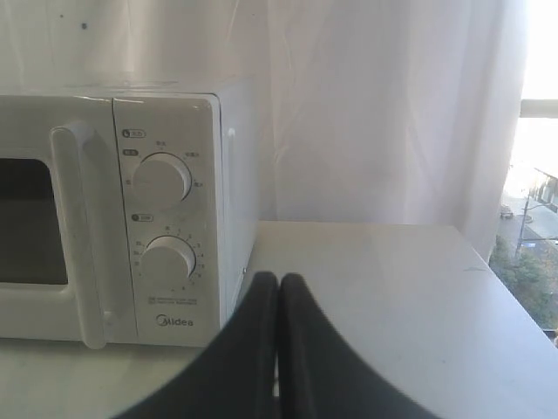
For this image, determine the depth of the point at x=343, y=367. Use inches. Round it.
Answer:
Estimated at 3 in.
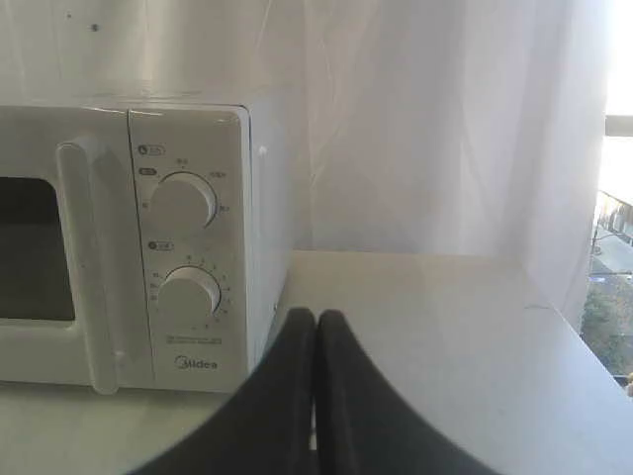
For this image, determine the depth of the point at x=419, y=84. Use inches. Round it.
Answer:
Estimated at 27 in.
